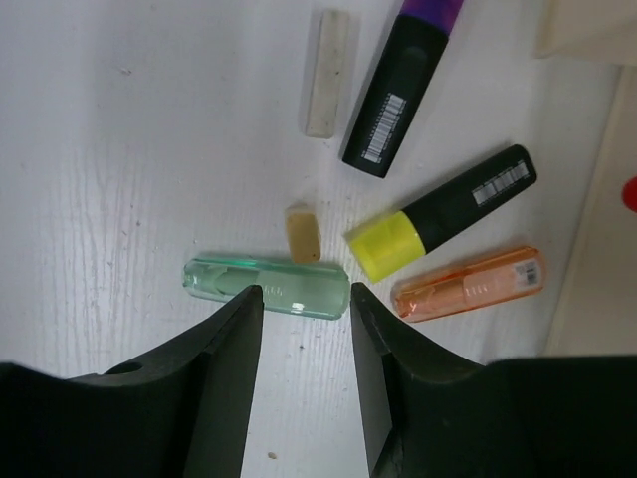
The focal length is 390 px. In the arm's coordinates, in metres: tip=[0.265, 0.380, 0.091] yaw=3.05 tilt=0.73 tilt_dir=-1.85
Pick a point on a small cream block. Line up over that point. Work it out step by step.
Small cream block: at (334, 22)
Spot straight below the gripper: (293, 262)
Gap right in the picture ≈ 0.019 m
Gap up in the picture ≈ 0.110 m
Picture right, in the arm's axes = (cos(yaw), sin(yaw)) = (cos(3.05), sin(3.05)) = (-0.996, 0.091)
Picture up, in the arm's axes = (-sin(yaw), cos(yaw)) = (-0.091, -0.996)
Move = gap right × picture right + gap up × picture up = 0.019 × (-0.996, 0.091) + 0.110 × (-0.091, -0.996) = (-0.029, -0.108) m
Target = tip + move = (0.265, 0.380) + (-0.029, -0.108) = (0.236, 0.272) m
Length of the move = √((-0.029)² + (-0.108)²) = 0.112 m
Lined up before moving (within 0.02 m)? 0.112 ≥ 0.02, so no
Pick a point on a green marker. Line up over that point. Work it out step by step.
Green marker: at (311, 291)
Spot straight below the gripper: (293, 262)
Gap right in the picture ≈ 0.007 m
Gap up in the picture ≈ -0.014 m
Picture right, in the arm's axes = (cos(yaw), sin(yaw)) = (cos(3.05), sin(3.05)) = (-0.996, 0.091)
Picture up, in the arm's axes = (-sin(yaw), cos(yaw)) = (-0.091, -0.996)
Move = gap right × picture right + gap up × picture up = 0.007 × (-0.996, 0.091) + (-0.014) × (-0.091, -0.996) = (-0.006, 0.015) m
Target = tip + move = (0.265, 0.380) + (-0.006, 0.015) = (0.259, 0.395) m
Length of the move = √((-0.006)² + 0.015²) = 0.016 m
Lined up before moving (within 0.02 m)? 0.016 < 0.02, so yes
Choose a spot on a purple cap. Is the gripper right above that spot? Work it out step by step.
Purple cap: at (439, 14)
Spot straight below the gripper: (293, 262)
Gap right in the picture ≈ 0.069 m
Gap up in the picture ≈ 0.116 m
Picture right, in the arm's axes = (cos(yaw), sin(yaw)) = (cos(3.05), sin(3.05)) = (-0.996, 0.091)
Picture up, in the arm's axes = (-sin(yaw), cos(yaw)) = (-0.091, -0.996)
Move = gap right × picture right + gap up × picture up = 0.069 × (-0.996, 0.091) + 0.116 × (-0.091, -0.996) = (-0.079, -0.109) m
Target = tip + move = (0.265, 0.380) + (-0.079, -0.109) = (0.186, 0.271) m
Length of the move = √((-0.079)² + (-0.109)²) = 0.135 m
Lined up (within 0.02 m)? 0.135 ≥ 0.02, so no
